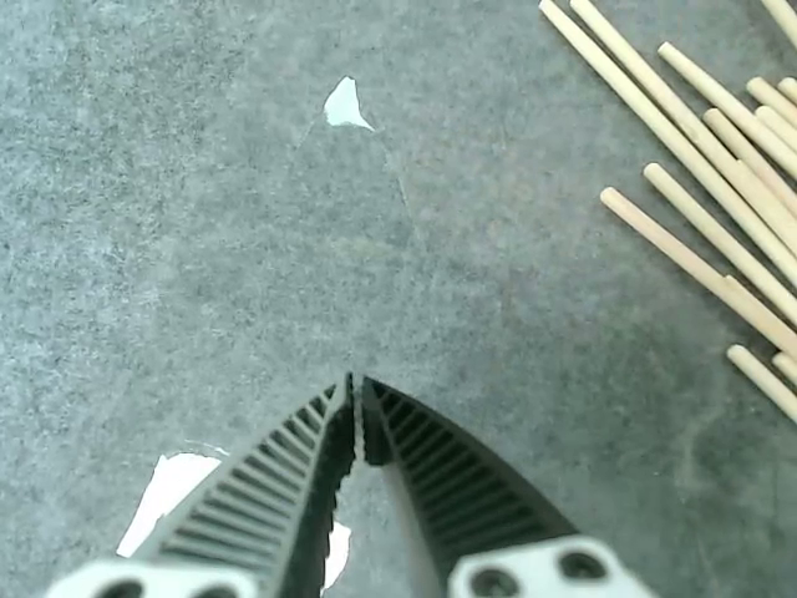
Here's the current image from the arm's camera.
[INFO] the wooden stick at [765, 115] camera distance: 0.193 m
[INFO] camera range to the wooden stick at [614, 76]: 0.200 m
